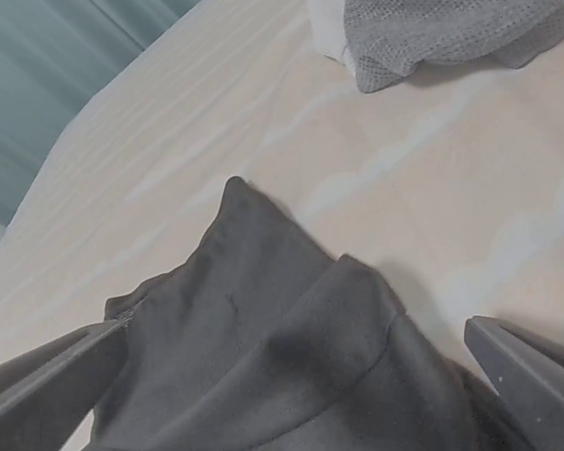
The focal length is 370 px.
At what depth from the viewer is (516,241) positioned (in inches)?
4.50

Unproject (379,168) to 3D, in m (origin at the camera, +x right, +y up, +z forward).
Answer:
(0.047, 0.026, 0.171)

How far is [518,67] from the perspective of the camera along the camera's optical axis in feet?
0.469

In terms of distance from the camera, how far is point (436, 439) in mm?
96

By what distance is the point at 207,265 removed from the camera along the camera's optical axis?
0.205 metres

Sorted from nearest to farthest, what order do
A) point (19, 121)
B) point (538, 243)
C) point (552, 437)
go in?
point (552, 437) → point (538, 243) → point (19, 121)

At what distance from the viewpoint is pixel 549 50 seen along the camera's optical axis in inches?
5.33

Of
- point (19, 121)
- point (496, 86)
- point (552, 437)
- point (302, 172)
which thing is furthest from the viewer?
point (19, 121)

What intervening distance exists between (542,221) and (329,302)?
79mm

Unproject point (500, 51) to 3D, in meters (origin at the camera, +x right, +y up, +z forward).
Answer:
(0.104, 0.078, 0.143)

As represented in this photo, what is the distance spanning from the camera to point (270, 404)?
14.0 centimetres

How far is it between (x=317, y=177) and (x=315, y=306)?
0.082 m

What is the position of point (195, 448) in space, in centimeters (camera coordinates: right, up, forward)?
(-3.7, -9.7, 15.0)

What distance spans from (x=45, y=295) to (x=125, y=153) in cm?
20.5

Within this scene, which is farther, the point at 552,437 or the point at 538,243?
the point at 538,243

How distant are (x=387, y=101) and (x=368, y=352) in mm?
133

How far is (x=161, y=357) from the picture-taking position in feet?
0.620

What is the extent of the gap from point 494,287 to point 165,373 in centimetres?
15.5

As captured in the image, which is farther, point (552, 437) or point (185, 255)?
point (185, 255)

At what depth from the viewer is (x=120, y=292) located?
0.886 feet

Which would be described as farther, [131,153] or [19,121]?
[19,121]

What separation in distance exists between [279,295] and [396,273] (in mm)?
51

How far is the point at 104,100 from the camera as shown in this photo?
3.023 feet
